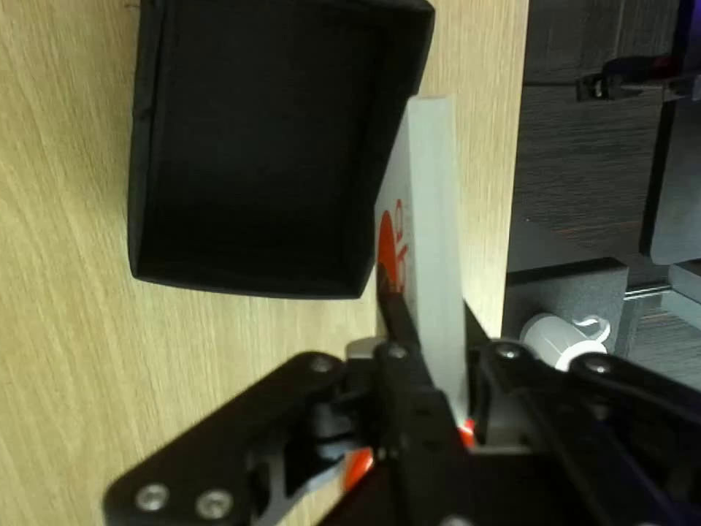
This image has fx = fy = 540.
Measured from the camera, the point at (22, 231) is 31.4cm away.
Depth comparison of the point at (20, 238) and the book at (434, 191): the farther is the point at (20, 238).
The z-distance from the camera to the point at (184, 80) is 30.4cm.
